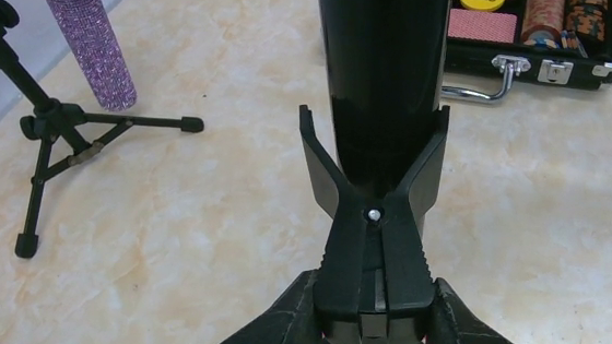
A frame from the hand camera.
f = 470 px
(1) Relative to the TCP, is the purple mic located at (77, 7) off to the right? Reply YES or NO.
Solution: NO
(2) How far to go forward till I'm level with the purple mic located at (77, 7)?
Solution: about 11.7 inches
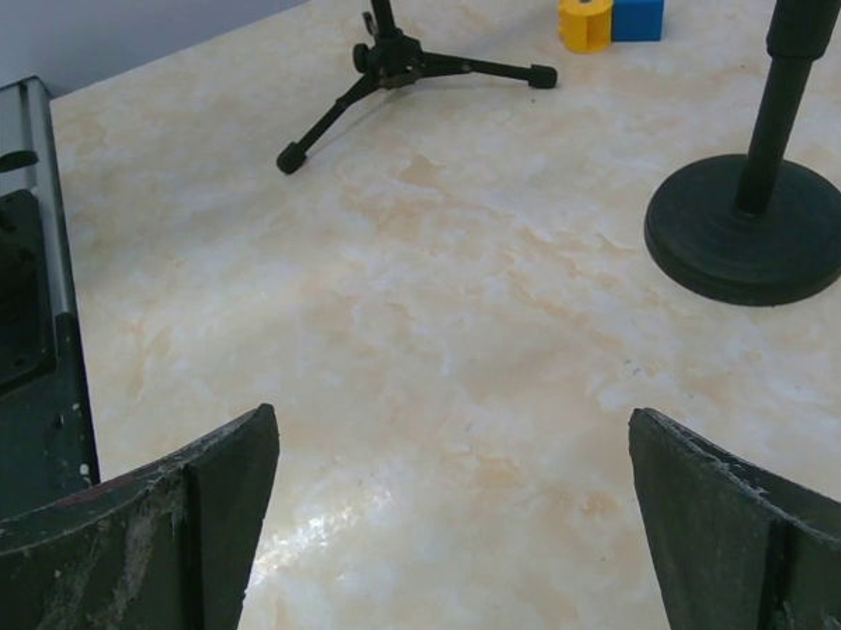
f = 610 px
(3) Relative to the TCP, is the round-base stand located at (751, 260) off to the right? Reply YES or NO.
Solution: YES
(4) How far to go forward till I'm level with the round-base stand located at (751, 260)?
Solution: about 6.1 inches
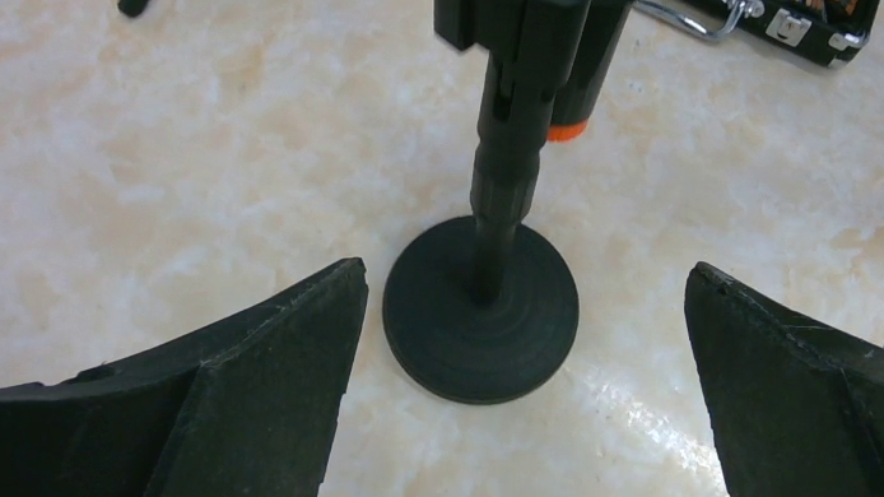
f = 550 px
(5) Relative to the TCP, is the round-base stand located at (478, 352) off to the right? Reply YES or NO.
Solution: NO
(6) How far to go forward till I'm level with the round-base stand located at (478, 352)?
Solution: about 1.8 inches
